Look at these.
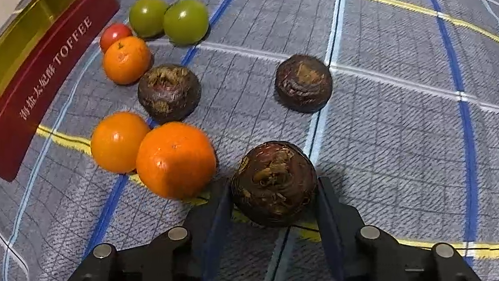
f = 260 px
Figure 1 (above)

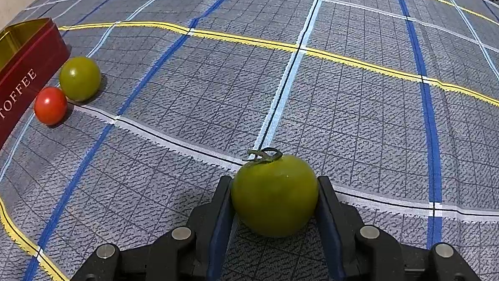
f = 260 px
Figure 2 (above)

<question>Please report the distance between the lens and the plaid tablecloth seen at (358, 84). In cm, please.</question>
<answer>17.6cm</answer>
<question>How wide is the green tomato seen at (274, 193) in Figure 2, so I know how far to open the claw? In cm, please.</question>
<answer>3.6cm</answer>
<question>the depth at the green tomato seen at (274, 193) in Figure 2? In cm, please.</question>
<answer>9.5cm</answer>
